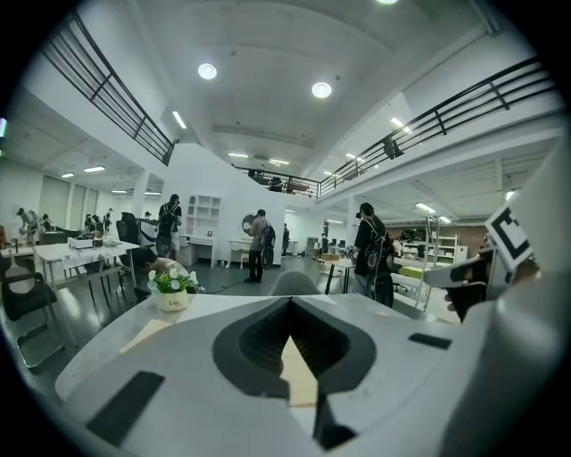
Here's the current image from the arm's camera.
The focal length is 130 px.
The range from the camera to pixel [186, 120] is 391 cm.
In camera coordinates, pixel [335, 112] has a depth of 444 cm.
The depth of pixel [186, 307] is 45 cm.
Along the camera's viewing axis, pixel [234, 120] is 538 cm out.
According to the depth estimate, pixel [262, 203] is 416 cm from the camera.
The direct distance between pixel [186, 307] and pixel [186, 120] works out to 703 cm.
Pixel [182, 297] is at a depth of 44 cm.
